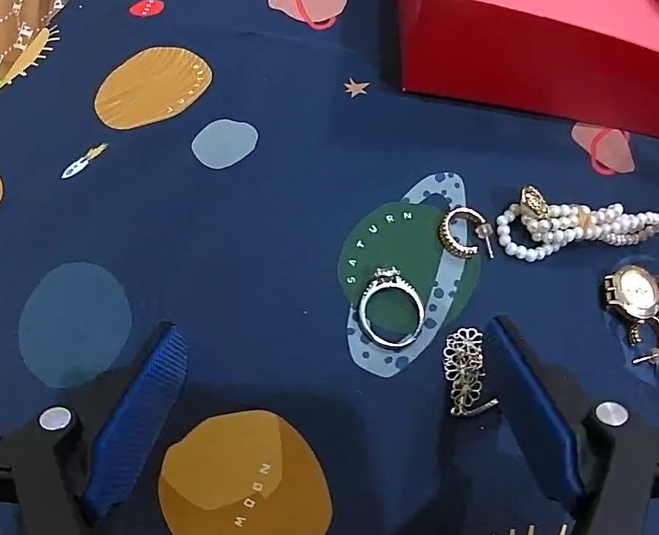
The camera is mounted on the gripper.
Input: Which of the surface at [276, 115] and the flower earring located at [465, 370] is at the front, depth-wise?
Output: the flower earring located at [465, 370]
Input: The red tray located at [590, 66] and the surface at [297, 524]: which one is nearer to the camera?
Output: the surface at [297, 524]
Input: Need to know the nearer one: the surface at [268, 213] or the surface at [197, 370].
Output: the surface at [197, 370]
